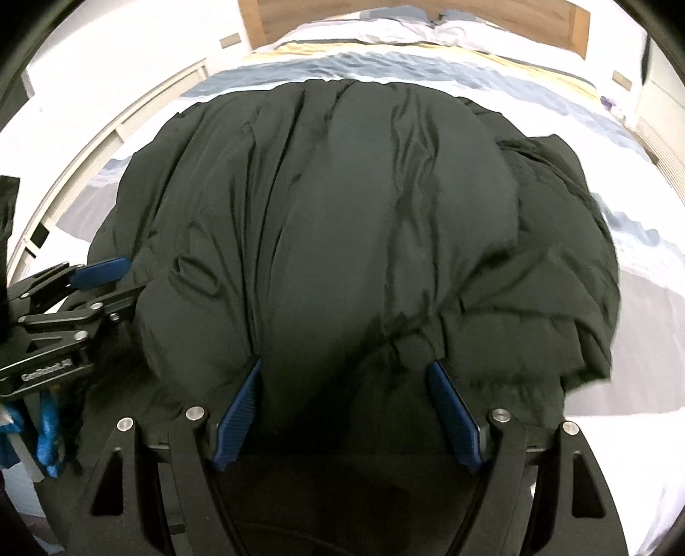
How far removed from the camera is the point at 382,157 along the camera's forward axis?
118 mm

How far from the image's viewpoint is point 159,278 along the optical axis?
0.395 feet

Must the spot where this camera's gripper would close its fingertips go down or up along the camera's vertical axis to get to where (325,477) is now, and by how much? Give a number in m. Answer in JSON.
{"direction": "down", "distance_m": 0.035}

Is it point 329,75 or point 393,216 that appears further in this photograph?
point 329,75

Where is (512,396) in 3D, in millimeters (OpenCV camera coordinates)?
(73, 47, 93)

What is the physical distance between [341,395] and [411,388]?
2.8 cm

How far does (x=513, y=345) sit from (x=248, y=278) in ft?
0.413

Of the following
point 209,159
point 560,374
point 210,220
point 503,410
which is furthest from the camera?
point 209,159

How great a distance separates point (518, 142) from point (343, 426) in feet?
0.781

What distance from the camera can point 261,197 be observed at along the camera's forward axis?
126 millimetres

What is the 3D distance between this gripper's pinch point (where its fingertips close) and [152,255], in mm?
146

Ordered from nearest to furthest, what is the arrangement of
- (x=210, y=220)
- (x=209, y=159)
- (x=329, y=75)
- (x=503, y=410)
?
(x=503, y=410), (x=210, y=220), (x=209, y=159), (x=329, y=75)

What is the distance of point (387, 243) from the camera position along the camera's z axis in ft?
0.353

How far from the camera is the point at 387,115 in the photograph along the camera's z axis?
0.129m

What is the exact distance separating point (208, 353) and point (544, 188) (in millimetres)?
223

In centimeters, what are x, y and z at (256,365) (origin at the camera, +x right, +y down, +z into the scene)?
(-3.7, 3.0, 9.7)

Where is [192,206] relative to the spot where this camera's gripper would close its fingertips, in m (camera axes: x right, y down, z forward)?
(-0.099, -0.089, 0.009)

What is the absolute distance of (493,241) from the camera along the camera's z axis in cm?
10.9

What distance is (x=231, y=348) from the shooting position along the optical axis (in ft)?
0.360

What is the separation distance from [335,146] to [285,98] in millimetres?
87

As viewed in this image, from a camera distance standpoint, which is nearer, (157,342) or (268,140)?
(157,342)

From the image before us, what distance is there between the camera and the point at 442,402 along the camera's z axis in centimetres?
8.7

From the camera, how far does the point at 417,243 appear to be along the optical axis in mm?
107

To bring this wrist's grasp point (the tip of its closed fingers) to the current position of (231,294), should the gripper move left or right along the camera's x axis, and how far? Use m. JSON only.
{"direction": "left", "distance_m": 0.056}

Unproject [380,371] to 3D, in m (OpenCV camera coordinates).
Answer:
(0.013, 0.033, 0.103)

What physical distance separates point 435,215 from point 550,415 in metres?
0.108
